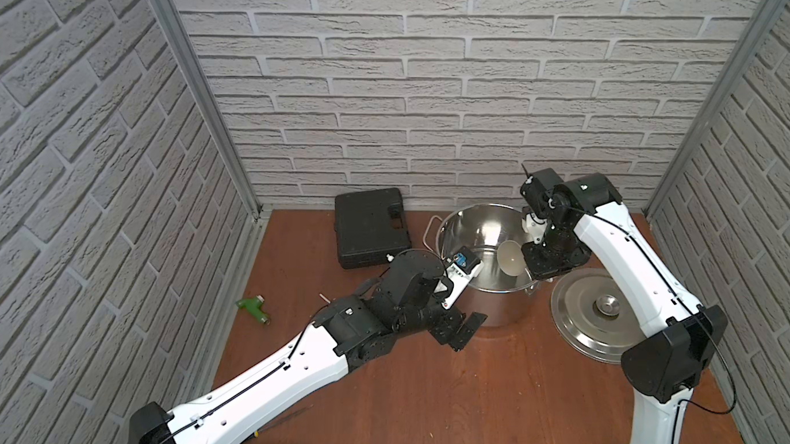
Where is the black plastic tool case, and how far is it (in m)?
(362, 219), 1.149 m
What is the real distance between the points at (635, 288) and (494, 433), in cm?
46.1
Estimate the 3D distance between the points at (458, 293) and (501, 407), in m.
0.373
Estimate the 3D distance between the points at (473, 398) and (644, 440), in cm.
35.3
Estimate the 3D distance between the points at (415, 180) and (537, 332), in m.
0.536
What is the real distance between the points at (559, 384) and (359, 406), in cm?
43.4
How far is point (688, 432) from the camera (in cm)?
84.4
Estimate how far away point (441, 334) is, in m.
0.639
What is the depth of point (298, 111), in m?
1.027
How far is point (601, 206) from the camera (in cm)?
57.4
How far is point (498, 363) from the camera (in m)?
0.933
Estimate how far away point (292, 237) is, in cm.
116.5
